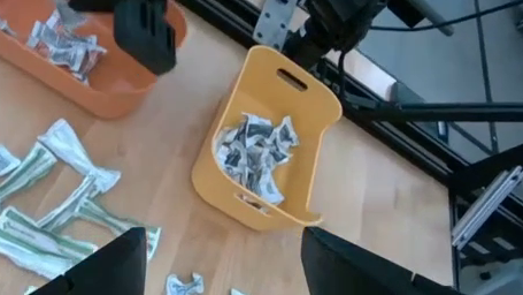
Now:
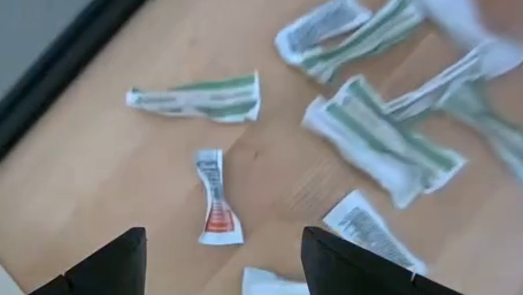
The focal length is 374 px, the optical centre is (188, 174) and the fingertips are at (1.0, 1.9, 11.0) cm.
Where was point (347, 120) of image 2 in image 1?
[11, 237]
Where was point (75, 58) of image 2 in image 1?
out of view
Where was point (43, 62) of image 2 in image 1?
out of view
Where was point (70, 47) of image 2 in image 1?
out of view
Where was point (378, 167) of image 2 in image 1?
[42, 265]
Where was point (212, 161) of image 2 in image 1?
out of view
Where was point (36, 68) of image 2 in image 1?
out of view
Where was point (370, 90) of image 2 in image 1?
[22, 214]
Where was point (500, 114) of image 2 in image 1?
[114, 213]
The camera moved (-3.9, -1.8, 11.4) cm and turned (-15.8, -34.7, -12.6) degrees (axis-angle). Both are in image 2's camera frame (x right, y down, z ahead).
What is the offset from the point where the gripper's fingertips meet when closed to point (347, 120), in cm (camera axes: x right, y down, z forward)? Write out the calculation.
Same point in image 1: (11, 237)
Lens distortion: small
With the camera's turn undone = (11, 237) rotated by (15.8, 34.7, 12.6) degrees = (252, 117)
Shift in x = 252 - 347 = -95 px
Pixels from centre = 252 - 188 = 64 px
Depth = (focal length * move right - pixels from centre * move ahead) / shift = (374 * (-3.9) - 64 * 11.4) / (-95) = (-1458.6 - 729.6) / (-95) = -2188.2 / (-95) = 23.0 cm
Right of the camera = (x - centre x) * depth / focal length = (347 - 188) * 23.0 / 374 = 9.8 cm
Down from the camera = (y - centre y) * depth / focal length = (120 - 174) * 23.0 / 374 = -3.3 cm
Offset = (right, down, depth) - fingertips = (9.8, -3.3, 23.0) - (1.0, 1.9, 11.0) = (8.8, -5.2, 12.0) cm
Is that point where the fingertips would close? no
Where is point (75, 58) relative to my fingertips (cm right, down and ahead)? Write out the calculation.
Same point in image 1: out of view, so can't triangulate
Depth: about 24.7 cm
Right of the camera = (x - centre x) * depth / focal length = (75 - 188) * 24.7 / 374 = -7.5 cm
Down from the camera = (y - centre y) * depth / focal length = (58 - 174) * 24.7 / 374 = -7.7 cm
Offset = (right, down, depth) - fingertips = (-7.5, -7.7, 24.7) - (1.0, 1.9, 11.0) = (-8.5, -9.6, 13.7) cm
Is that point where the fingertips would close? no
